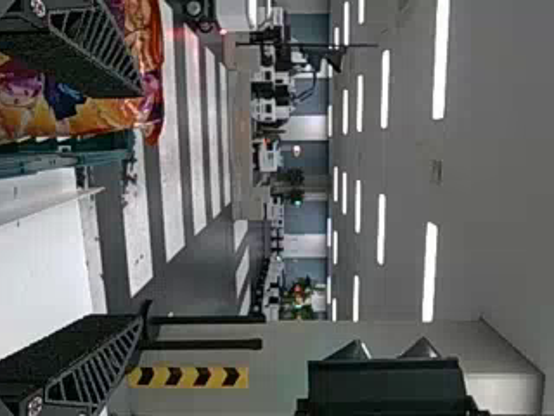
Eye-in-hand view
Report the depth value at pixel x=210, y=18. (Unit: m) A rough figure will do. Return JSON.

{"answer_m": 4.0}

Need depth of pixel x=149, y=99 from the camera. (Unit: m) A rough figure will do. Return JSON.

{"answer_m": 0.4}

What's the range from the camera to pixel x=196, y=321 (m)? A rough figure will do. Return JSON.

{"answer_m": 2.8}

